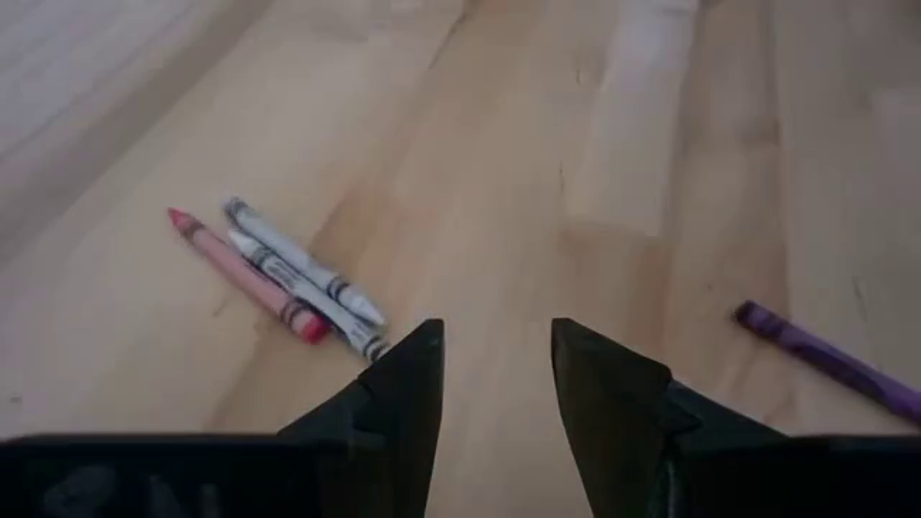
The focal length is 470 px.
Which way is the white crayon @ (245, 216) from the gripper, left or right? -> left
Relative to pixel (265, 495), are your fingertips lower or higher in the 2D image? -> Higher
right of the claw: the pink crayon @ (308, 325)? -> No
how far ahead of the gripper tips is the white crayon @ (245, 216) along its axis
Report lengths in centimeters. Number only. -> 9.2
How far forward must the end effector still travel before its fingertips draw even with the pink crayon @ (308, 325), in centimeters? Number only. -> 5.6
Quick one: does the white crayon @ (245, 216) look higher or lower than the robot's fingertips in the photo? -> Higher
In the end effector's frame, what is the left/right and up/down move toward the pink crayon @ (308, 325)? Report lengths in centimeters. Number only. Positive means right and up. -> [-6.7, -2.5]
